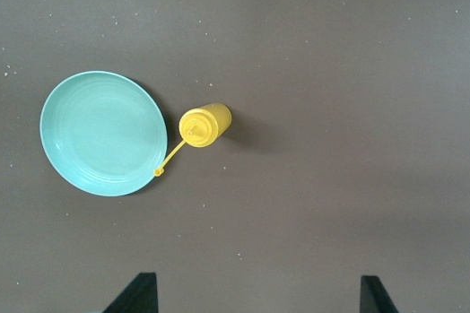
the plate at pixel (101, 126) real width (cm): 19.4
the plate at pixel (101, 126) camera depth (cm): 55.6
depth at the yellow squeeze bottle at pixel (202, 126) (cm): 41.2
